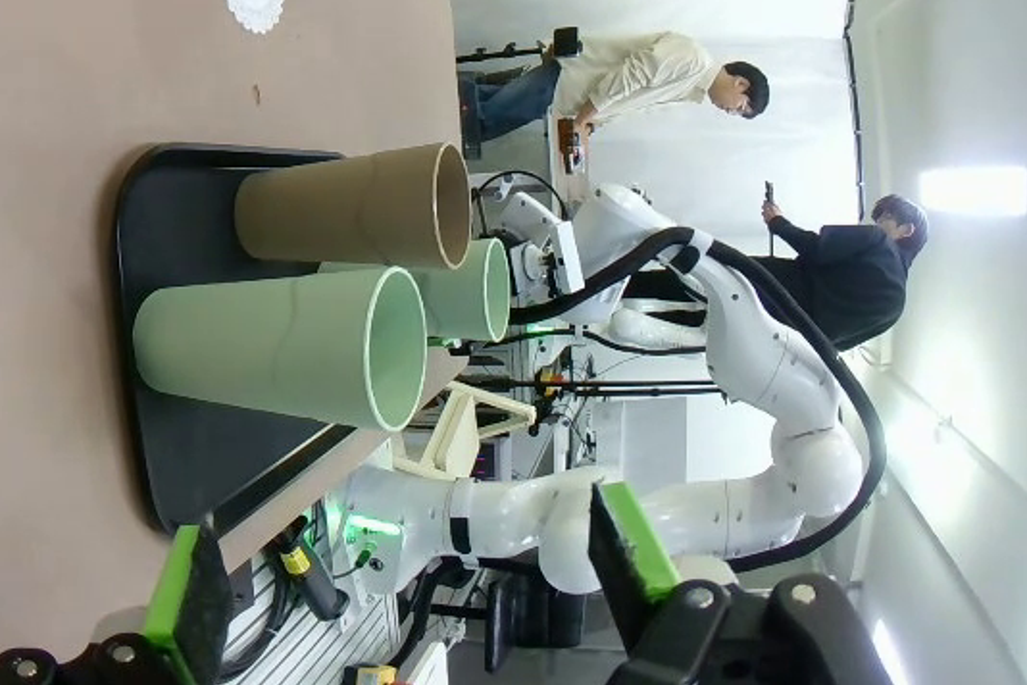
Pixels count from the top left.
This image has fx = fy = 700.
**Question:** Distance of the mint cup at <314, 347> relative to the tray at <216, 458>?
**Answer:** approximately 0.200 meters

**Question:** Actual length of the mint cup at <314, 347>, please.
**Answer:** approximately 0.166 meters

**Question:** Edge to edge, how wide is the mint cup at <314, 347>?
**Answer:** approximately 0.067 meters

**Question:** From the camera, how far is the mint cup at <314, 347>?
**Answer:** approximately 0.320 meters

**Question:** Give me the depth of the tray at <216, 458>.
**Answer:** approximately 0.466 meters

